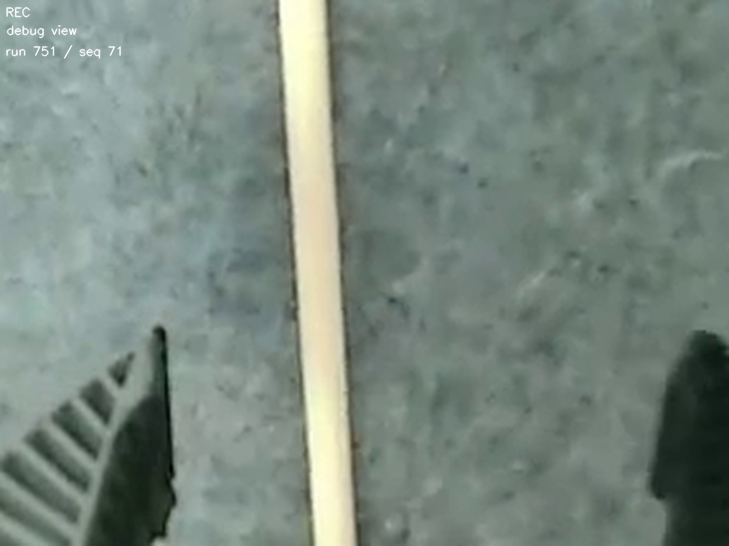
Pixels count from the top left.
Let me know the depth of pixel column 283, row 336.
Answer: Depth: 15.3 centimetres.
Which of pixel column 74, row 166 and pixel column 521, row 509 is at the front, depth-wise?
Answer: It looks like pixel column 74, row 166 is nearer.
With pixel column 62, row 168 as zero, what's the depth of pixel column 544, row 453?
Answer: By about 2.4 centimetres.
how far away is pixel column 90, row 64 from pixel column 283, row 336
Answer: Straight line: 4.3 centimetres.
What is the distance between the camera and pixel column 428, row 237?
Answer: Approximately 15.4 centimetres.
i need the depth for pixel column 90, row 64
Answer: 13.9 centimetres or so.
